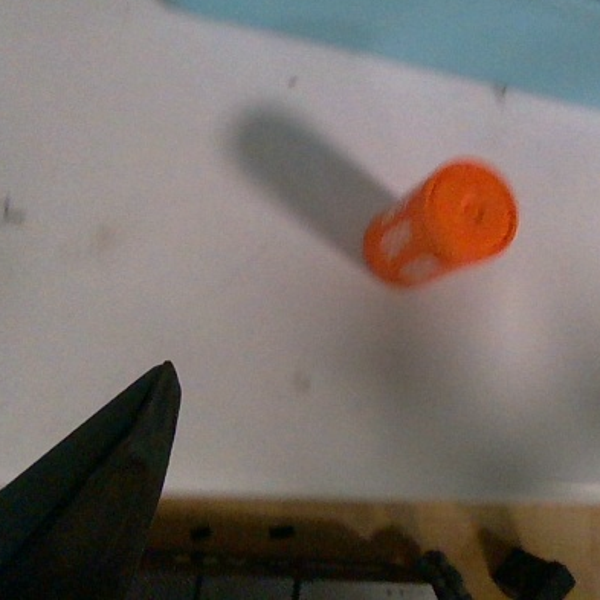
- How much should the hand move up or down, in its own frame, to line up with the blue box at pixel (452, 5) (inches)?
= up: 0.9
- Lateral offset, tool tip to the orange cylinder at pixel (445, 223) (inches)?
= right: 1.0
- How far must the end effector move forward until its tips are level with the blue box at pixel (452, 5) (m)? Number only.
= 0.233
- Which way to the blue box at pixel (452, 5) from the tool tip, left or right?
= right
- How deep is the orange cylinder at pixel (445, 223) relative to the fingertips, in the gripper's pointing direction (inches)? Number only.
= 5.6
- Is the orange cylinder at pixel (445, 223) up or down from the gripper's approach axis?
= down
